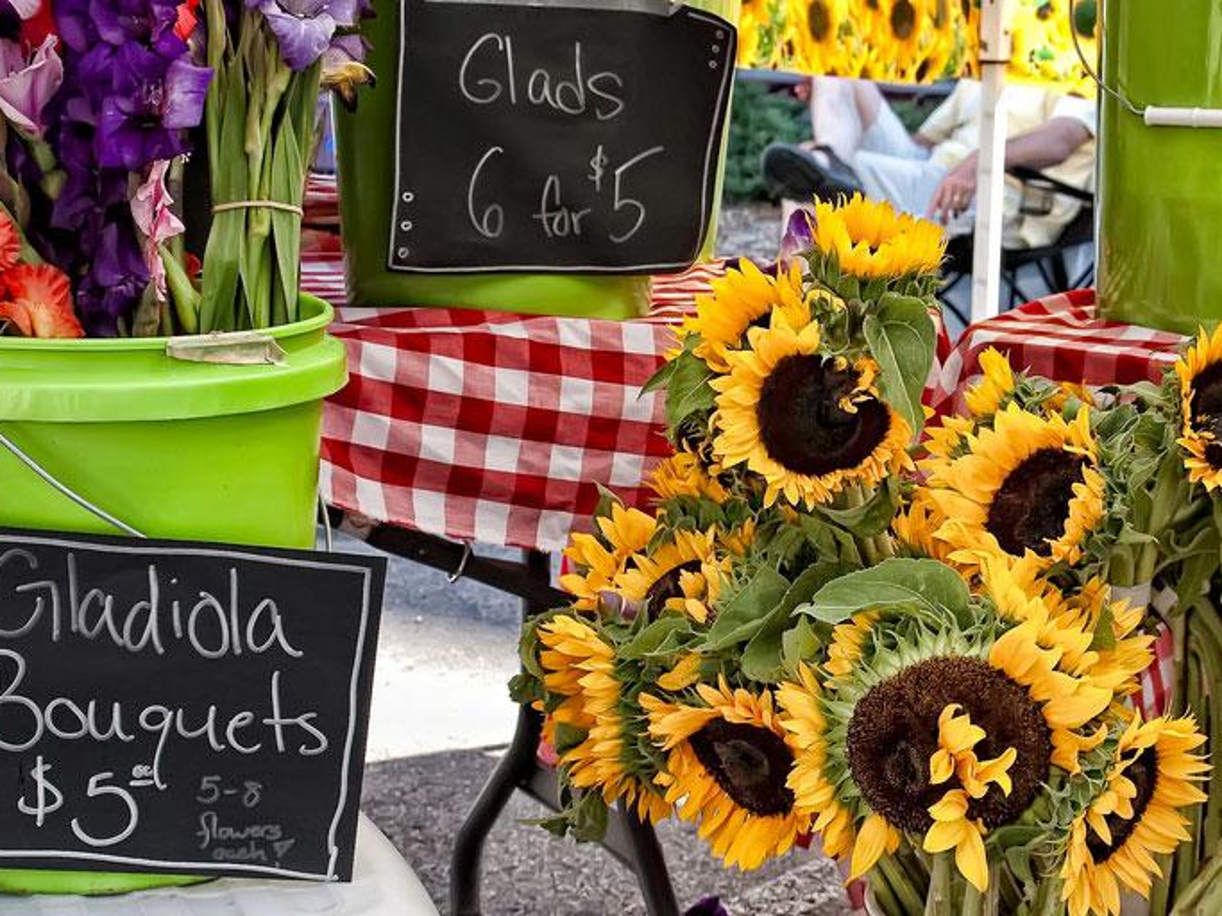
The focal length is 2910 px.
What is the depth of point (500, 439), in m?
2.417
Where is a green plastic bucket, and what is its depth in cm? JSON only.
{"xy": [92, 448], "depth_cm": 180.6}
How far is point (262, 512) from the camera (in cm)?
188.0
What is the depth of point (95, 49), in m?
1.730
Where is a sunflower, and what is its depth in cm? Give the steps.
Location: (925, 721)
Opposite edges: (793, 788), (1090, 680)
Span in the image = √((1090 - 793)² + (788 - 680)²) = 316 px
Actual span ≈ 19.7 cm
Depth = focal length × actual span / span in the image = 2910 × 19.7 / 316 = 181.4 cm
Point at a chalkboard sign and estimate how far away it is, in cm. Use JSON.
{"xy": [127, 703], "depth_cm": 185.4}
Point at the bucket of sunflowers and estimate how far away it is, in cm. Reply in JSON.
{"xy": [1043, 641], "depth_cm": 184.1}
